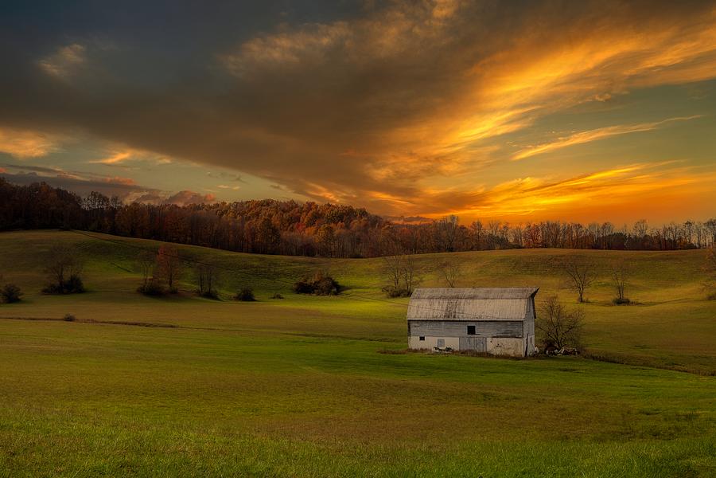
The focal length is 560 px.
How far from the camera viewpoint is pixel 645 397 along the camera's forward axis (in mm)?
34938

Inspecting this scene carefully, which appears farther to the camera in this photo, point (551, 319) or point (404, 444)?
point (551, 319)

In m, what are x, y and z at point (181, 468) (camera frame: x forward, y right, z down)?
(13.67, -4.31, 5.61)

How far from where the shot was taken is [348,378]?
39.3m

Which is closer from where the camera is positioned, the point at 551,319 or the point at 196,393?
the point at 196,393

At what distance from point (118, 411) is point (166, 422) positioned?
4201mm

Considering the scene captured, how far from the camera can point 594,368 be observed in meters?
50.0

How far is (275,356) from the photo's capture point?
167 ft

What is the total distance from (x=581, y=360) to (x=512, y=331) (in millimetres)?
8969

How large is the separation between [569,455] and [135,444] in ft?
43.2

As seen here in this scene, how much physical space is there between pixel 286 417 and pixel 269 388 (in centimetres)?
762

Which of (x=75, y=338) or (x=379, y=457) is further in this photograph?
(x=75, y=338)

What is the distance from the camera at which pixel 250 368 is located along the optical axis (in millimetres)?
42844

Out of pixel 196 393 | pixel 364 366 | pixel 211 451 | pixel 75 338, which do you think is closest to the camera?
pixel 211 451

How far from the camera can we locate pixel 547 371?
4850 centimetres

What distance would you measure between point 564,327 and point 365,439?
5370 cm

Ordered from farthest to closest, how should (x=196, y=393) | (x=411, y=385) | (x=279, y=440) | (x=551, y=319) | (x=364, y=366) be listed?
(x=551, y=319), (x=364, y=366), (x=411, y=385), (x=196, y=393), (x=279, y=440)

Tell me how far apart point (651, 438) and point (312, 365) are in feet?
95.1

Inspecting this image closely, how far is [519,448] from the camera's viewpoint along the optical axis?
1959cm

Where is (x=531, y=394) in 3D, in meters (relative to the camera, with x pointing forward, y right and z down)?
(35.84, 11.09, 9.97)

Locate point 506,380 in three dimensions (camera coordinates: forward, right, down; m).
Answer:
(42.75, 11.35, 10.80)

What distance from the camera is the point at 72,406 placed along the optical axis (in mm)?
25125

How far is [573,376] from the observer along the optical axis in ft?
149
